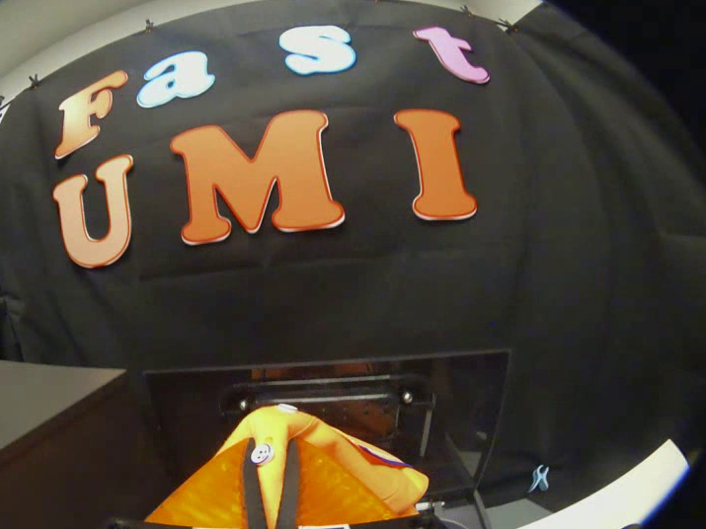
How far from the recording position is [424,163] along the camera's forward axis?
703 mm

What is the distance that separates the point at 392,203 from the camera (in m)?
0.701

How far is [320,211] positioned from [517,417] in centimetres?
85.7

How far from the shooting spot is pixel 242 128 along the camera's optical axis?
0.668 m

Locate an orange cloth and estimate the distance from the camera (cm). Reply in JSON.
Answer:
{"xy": [323, 476], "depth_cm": 9.3}

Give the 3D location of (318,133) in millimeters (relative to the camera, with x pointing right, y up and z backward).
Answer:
(-61, 351, -683)

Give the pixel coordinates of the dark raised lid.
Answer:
(461, 407)

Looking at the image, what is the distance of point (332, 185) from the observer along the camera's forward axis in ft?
2.263

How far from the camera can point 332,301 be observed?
0.697m

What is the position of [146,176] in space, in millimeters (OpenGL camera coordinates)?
(-496, 279, -652)

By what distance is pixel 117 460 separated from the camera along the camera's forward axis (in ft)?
0.625

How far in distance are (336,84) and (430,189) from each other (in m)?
0.380

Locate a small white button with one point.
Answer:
(261, 455)

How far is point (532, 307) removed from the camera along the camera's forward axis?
2.395ft

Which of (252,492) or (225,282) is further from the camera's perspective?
(225,282)

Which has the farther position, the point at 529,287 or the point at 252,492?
the point at 529,287

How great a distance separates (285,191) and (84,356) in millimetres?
803

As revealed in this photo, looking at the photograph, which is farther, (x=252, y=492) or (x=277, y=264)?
(x=277, y=264)

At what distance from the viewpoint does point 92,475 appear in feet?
0.479

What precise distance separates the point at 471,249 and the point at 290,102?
22.83 inches
